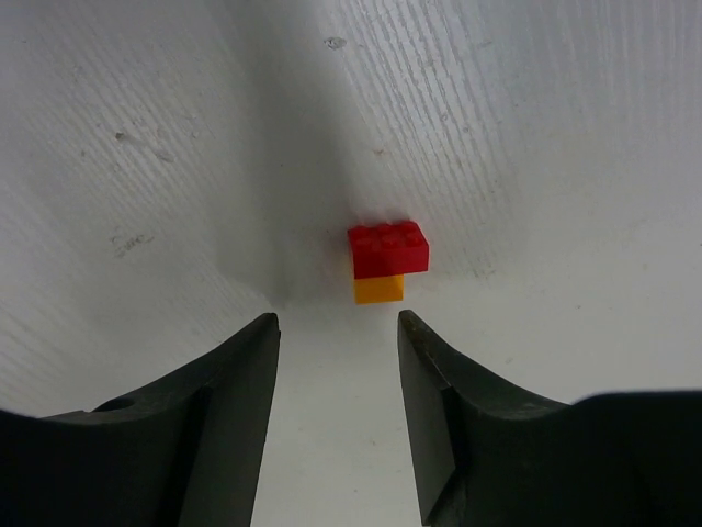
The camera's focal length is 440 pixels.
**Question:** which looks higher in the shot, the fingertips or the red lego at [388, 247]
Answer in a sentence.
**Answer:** The red lego at [388, 247] is higher in the shot.

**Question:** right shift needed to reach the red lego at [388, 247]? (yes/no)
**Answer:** Yes.

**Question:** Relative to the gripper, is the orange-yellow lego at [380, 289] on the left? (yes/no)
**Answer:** No.

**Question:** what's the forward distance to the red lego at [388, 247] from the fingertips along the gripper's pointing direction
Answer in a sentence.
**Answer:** Measured along the approach axis, the fingertips are short of the red lego at [388, 247] by 0.4 in.

